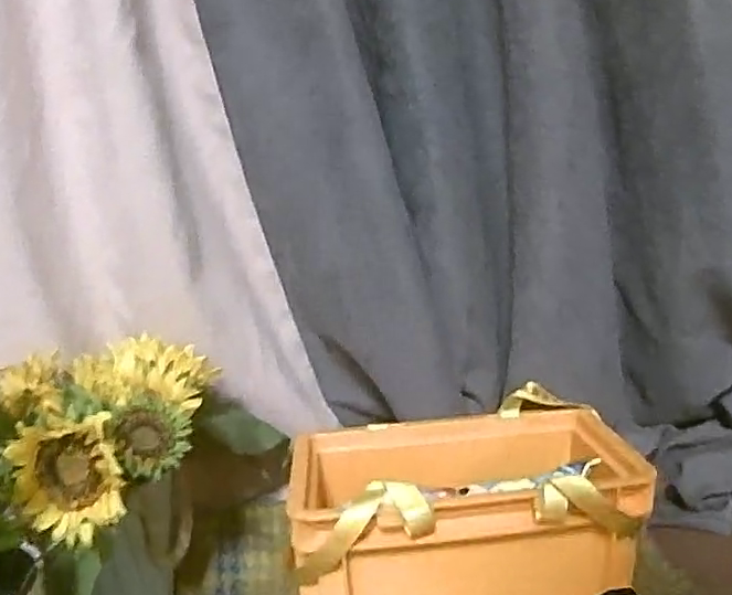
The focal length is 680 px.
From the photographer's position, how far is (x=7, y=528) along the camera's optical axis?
14.41 inches

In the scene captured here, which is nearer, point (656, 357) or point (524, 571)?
point (524, 571)

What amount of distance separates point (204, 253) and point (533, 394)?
1.136ft

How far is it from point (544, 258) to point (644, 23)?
255 mm

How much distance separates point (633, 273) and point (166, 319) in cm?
47.9

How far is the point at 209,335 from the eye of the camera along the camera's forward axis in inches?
25.28

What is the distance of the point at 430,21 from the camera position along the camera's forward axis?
583 millimetres

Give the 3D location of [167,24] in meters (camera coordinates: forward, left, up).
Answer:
(0.632, 0.193, 0.283)

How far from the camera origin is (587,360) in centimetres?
64.7

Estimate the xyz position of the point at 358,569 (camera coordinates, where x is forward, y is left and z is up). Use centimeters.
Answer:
(47.6, 0.4, -20.1)

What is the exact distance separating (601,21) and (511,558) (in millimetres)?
518

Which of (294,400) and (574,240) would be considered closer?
(574,240)

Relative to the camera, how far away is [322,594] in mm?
478

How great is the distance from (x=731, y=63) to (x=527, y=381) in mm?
371

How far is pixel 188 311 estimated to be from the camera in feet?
2.069

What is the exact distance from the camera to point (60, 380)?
489 millimetres

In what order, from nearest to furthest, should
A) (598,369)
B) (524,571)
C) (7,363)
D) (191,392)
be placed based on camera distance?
(524,571) → (191,392) → (7,363) → (598,369)

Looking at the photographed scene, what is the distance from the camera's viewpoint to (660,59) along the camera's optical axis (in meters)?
0.570

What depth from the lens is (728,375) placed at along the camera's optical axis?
0.653 meters

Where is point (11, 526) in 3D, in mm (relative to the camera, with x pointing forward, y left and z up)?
(397, 241, -151)

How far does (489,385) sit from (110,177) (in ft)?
1.389

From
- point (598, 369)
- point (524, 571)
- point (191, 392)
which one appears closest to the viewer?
point (524, 571)
